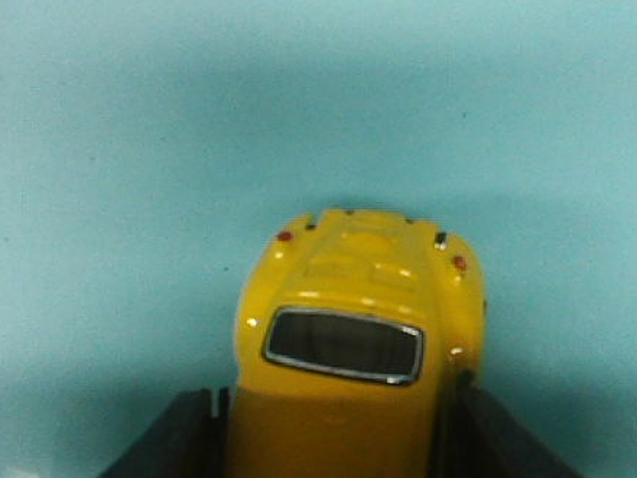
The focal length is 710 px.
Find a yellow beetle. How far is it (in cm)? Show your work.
Location: (360, 319)
Endpoints: (231, 425), (443, 446)
Apparent span = √((443 − 231)² + (446 − 425)²) = 213 px
True span ≈ 3.5 cm
Depth = focal length × true span ÷ apparent span = 710 × 3.5 ÷ 213 = 11.7 cm
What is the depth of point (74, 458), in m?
0.166
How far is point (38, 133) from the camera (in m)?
0.173
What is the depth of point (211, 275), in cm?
16.8
